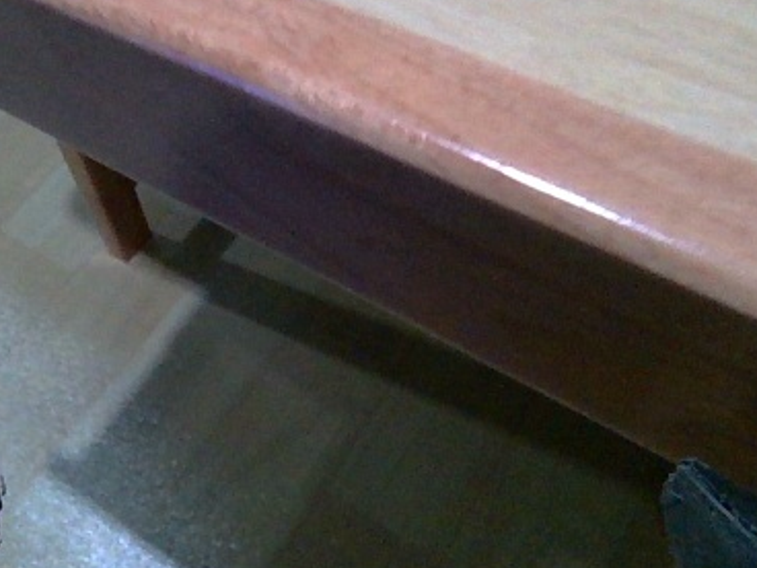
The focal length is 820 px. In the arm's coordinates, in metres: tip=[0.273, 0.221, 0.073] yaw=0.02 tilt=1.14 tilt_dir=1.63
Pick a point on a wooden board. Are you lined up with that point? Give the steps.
Wooden board: at (422, 93)
Going straight down, the gripper lands at: (322, 495)
Offset right in the picture ≈ 0.016 m
Offset up in the picture ≈ 0.051 m
Picture right, in the arm's axes = (cos(yaw), sin(yaw)) = (cos(0.02), sin(0.02)) = (1.000, 0.020)
Picture up, in the arm's axes = (-sin(yaw), cos(yaw)) = (-0.020, 1.000)
Move = offset right × picture right + offset up × picture up = 0.016 × (1.000, 0.020) + 0.051 × (-0.020, 1.000) = (0.015, 0.051) m
Goal = tip + move = (0.273, 0.221) + (0.015, 0.051) = (0.288, 0.272) m
Distance to move = √(0.015² + 0.051²) = 0.053 m
Lined up (within 0.02 m)? 0.053 ≥ 0.02, so no
